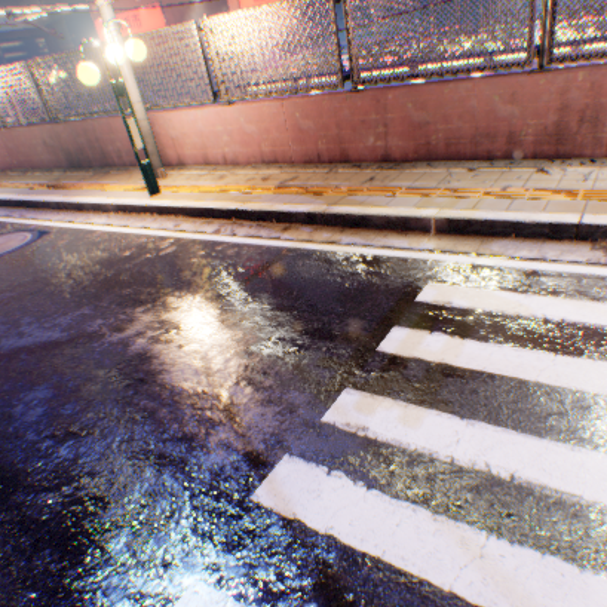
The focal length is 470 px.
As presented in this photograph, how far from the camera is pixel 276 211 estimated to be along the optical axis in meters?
6.18

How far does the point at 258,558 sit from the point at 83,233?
6611 mm

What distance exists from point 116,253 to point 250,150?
3217 millimetres

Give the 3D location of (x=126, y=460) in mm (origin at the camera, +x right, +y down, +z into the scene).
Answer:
(-1081, 974, 2921)

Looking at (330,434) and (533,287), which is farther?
(533,287)

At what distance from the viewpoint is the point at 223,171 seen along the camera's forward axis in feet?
28.7

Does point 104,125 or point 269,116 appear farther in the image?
point 104,125

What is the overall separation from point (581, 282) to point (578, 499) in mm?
2196

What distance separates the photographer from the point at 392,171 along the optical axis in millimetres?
6852

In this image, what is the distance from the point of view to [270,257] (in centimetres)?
539

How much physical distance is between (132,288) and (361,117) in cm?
410

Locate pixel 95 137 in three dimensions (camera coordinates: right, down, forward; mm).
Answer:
(-4418, -3527, 10558)

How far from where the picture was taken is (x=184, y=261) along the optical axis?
5.72 m

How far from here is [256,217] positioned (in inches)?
253

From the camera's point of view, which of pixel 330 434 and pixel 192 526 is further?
pixel 330 434

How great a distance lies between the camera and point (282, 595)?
2001 millimetres

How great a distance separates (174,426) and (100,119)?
30.5 feet

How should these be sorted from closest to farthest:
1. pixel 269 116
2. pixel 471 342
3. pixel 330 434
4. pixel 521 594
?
pixel 521 594
pixel 330 434
pixel 471 342
pixel 269 116

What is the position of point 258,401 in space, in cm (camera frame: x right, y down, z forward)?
(-29, 67, 319)

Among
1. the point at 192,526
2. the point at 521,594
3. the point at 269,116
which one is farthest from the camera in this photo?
the point at 269,116

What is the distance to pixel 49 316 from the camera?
16.5ft

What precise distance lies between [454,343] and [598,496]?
1.41 metres

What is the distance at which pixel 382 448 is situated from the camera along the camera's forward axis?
103 inches
